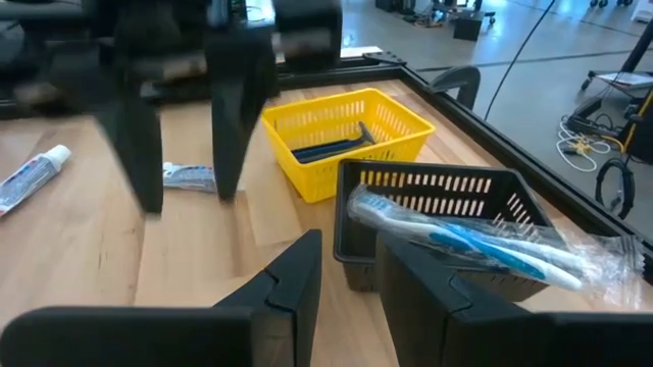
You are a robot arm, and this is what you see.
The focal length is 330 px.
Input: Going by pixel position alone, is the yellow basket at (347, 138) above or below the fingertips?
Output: above
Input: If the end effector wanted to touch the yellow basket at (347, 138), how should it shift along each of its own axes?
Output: right by 0.018m, down by 0.034m, forward by 0.311m
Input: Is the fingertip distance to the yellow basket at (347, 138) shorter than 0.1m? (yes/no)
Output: no
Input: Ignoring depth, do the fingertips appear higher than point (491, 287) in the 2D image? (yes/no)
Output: yes
